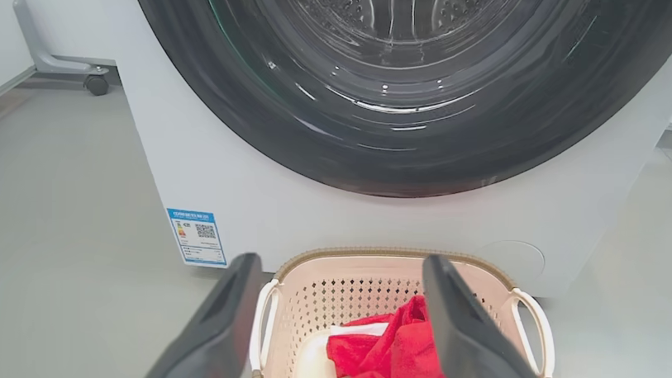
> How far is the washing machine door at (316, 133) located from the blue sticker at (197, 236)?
About 25.8 centimeters.
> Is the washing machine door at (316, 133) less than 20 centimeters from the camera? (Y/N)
N
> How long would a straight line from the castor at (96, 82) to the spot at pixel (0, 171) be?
It's about 35.3 centimeters.
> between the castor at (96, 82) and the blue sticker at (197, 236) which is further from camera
The castor is the more distant one.
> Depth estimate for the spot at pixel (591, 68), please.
Somewhere near 34.1 centimeters.
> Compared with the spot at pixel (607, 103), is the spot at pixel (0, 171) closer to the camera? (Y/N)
N
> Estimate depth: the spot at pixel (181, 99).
Roughly 43.8 centimeters.
